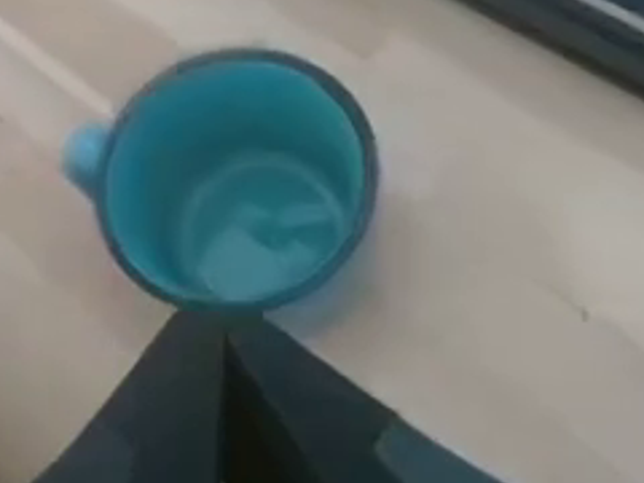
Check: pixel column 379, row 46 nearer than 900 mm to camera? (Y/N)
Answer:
Y.
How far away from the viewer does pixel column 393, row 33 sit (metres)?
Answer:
0.466 m.
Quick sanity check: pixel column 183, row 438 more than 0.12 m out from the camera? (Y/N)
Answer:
N.
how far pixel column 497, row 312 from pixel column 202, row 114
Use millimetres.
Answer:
159 mm.
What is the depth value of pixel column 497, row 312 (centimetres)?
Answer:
41.7 cm.
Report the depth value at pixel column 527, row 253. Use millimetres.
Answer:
424 mm.
